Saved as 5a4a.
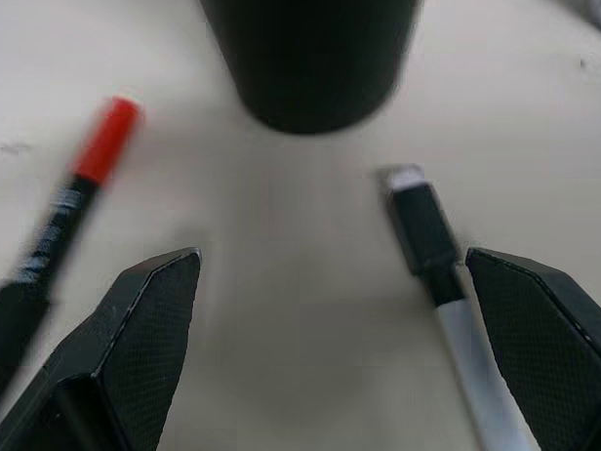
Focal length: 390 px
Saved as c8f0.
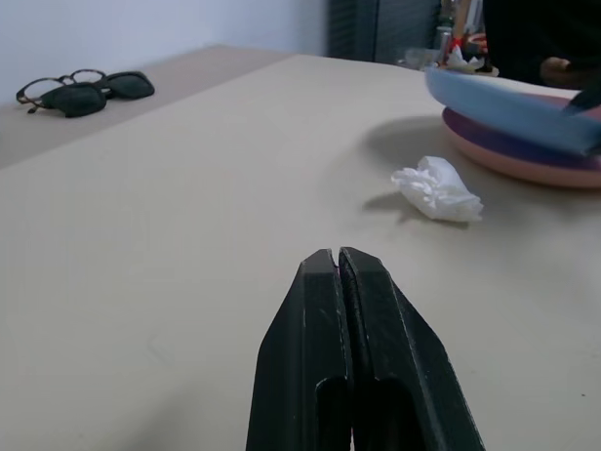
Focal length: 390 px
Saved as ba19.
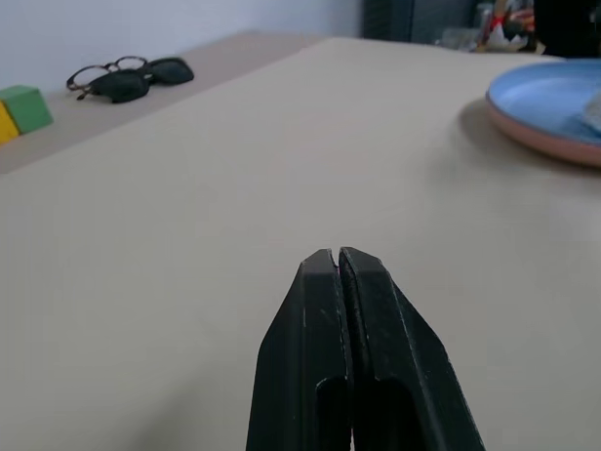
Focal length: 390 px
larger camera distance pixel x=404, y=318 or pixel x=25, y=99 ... Pixel x=25, y=99.
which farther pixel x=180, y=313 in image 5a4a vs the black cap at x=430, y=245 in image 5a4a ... The black cap at x=430, y=245 in image 5a4a.
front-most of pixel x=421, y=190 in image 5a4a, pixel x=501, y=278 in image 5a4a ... Pixel x=501, y=278 in image 5a4a.
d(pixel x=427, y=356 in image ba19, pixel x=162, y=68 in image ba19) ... 59.0 cm.
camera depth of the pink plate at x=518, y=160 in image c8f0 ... 30.4 cm.
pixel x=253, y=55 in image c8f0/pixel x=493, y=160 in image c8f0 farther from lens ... Pixel x=253, y=55 in image c8f0.
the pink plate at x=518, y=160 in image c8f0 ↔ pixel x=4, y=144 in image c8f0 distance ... 50.5 cm.
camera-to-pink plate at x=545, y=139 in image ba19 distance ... 30.1 cm.
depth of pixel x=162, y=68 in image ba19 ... 55.1 cm.
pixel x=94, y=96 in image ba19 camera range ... 53.4 cm.
